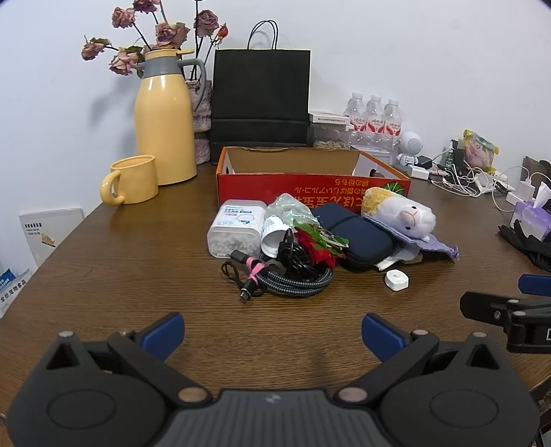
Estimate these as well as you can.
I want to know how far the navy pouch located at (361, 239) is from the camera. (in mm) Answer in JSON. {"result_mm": 309}
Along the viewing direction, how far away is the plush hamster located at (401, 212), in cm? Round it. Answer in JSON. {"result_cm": 32}
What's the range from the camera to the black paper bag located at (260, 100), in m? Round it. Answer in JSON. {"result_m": 0.66}
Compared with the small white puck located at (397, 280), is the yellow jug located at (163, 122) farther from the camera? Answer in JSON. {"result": true}
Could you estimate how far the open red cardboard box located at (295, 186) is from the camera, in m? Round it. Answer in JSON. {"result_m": 0.41}
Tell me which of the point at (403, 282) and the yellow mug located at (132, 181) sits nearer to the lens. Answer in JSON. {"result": "point at (403, 282)"}
